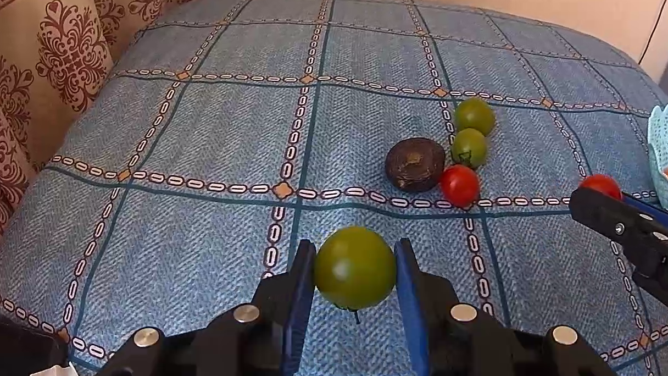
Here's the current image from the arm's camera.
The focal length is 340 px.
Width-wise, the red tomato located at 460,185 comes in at 2.9 cm.
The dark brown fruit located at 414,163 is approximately 3.9 cm in width.
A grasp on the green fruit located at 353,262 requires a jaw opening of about 2.8 cm.
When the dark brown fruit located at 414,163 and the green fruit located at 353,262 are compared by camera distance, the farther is the dark brown fruit.
